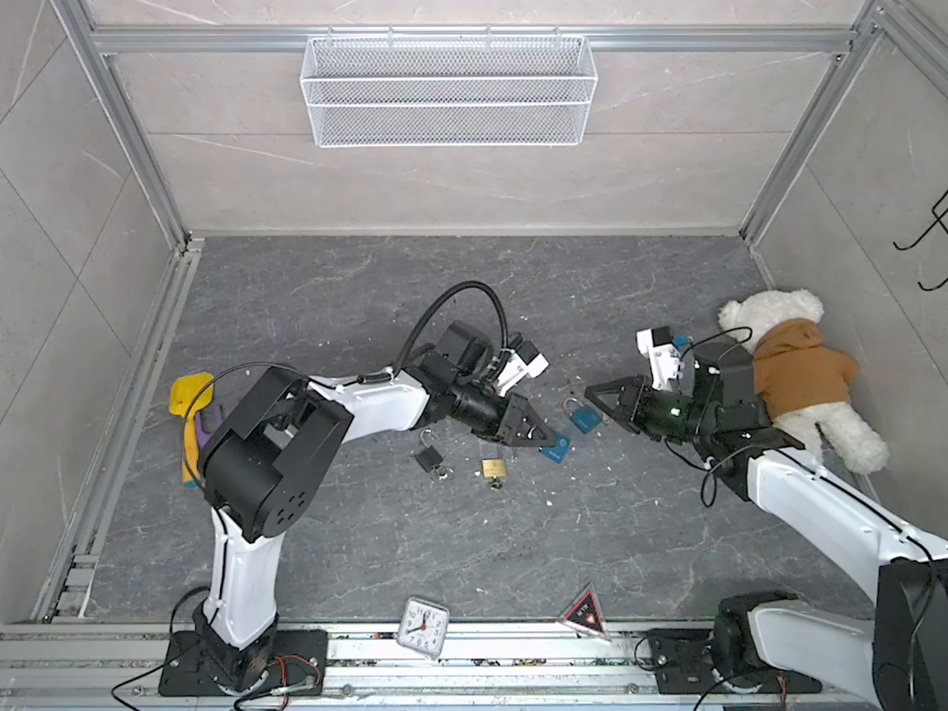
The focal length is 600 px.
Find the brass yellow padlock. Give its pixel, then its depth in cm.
(493, 468), 91.1 cm
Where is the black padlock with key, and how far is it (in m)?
(430, 460), 0.917 m
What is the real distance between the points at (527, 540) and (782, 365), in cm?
49.7
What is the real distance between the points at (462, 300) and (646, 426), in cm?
44.8
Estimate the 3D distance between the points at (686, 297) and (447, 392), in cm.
61.2
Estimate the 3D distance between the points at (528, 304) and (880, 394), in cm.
57.2
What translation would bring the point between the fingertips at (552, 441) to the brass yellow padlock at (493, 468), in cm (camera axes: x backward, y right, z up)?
-6.3, -7.8, -5.7
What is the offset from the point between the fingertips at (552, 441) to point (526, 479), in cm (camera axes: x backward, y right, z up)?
-5.9, -2.9, -7.2
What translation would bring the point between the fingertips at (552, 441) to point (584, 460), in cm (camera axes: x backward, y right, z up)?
-8.1, 6.4, -5.0
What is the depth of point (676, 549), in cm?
84.5
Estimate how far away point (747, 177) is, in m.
1.17
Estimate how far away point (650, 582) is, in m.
0.82
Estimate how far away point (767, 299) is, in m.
1.02
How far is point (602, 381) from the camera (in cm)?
101.8
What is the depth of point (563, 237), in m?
1.23
